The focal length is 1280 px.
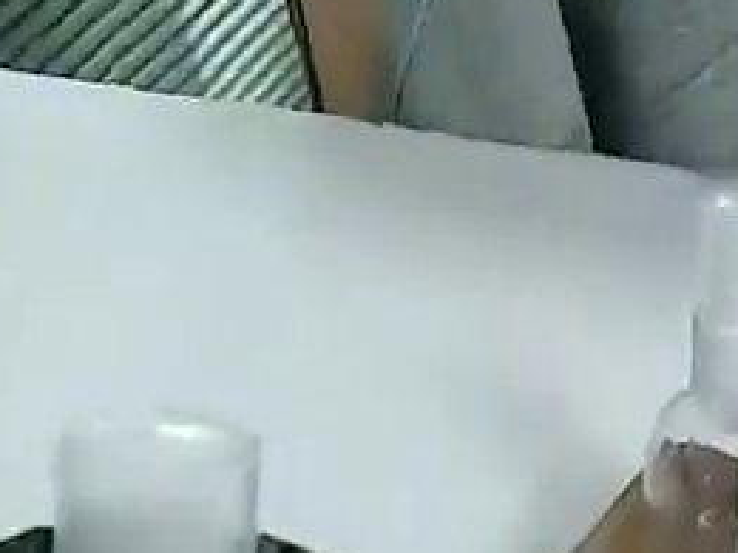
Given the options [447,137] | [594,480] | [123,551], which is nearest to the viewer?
[123,551]

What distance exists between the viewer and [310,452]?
487mm

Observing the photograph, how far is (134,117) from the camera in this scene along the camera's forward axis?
68.7 centimetres

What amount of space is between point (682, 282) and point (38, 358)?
0.874ft

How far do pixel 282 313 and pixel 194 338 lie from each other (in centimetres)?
3.9

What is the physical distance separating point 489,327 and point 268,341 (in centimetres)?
9.0

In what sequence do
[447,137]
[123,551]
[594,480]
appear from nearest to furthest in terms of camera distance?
[123,551], [594,480], [447,137]

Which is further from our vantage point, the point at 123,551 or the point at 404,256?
the point at 404,256

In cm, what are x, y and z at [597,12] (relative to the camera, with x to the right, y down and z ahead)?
(9.4, -11.0, 57.0)

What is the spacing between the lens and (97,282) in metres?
0.579

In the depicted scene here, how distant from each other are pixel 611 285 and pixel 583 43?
11.3cm

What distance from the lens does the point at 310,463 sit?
48.2cm

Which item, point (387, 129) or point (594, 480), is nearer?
point (594, 480)

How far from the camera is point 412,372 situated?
0.515 meters

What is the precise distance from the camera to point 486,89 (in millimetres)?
609

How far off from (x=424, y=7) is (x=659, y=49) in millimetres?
107

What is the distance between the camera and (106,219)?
61.6 centimetres

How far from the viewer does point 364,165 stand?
2.054 ft

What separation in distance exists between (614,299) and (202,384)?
0.553 feet

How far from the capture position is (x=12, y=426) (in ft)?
1.658

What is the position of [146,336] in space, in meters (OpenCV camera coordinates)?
(-0.096, 0.025, 0.546)

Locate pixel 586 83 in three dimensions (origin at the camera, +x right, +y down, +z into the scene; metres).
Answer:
(0.095, -0.085, 0.601)
